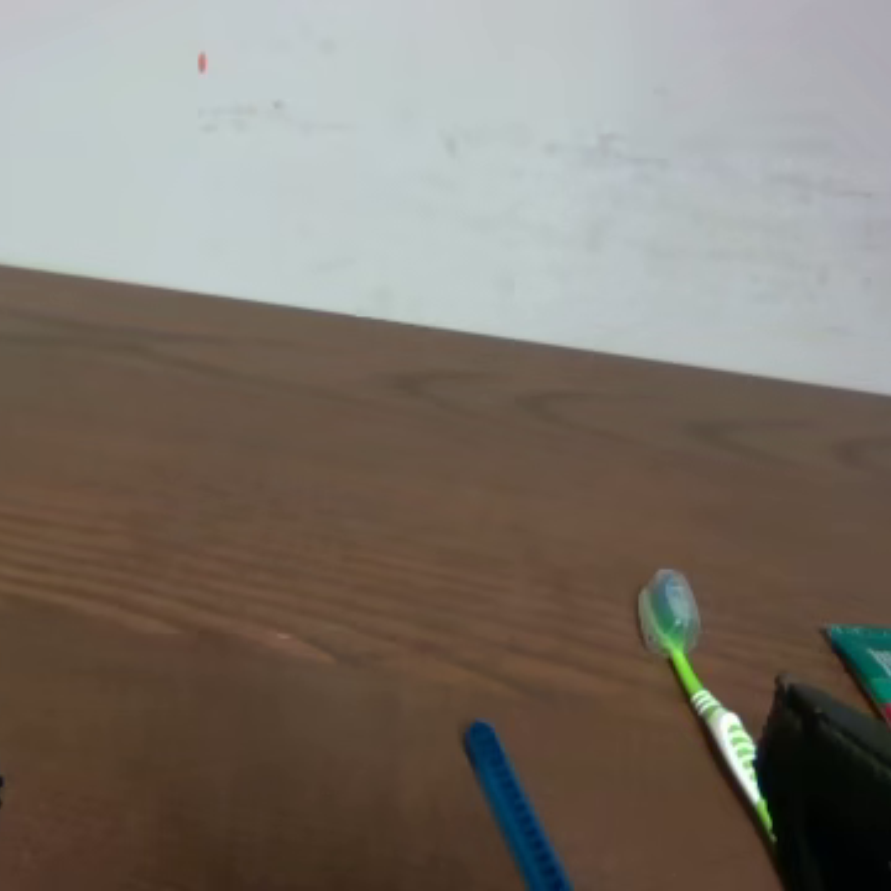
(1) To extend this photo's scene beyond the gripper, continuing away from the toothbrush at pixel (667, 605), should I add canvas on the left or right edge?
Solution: Left.
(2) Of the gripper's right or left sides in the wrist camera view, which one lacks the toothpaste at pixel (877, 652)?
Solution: Left.
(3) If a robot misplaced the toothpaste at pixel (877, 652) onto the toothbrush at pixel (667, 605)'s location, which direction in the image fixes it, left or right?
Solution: Right.
